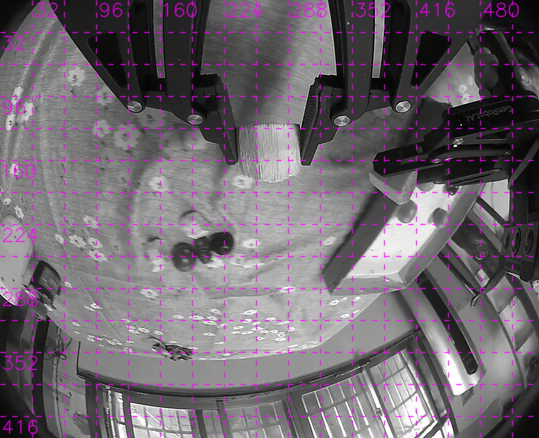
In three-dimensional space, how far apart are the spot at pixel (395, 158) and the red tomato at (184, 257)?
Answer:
21.1 centimeters
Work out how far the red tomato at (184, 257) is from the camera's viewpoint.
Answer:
19.9 centimeters
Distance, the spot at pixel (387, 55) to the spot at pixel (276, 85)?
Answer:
10.7 centimeters
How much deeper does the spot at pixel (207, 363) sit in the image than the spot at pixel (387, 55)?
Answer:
89.0 centimeters
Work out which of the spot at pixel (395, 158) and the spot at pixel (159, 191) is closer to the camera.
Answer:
the spot at pixel (395, 158)
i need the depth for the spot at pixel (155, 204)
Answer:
17.7 centimeters
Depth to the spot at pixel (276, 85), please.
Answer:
14.2 centimeters
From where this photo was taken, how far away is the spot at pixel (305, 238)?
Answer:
25.4 centimeters
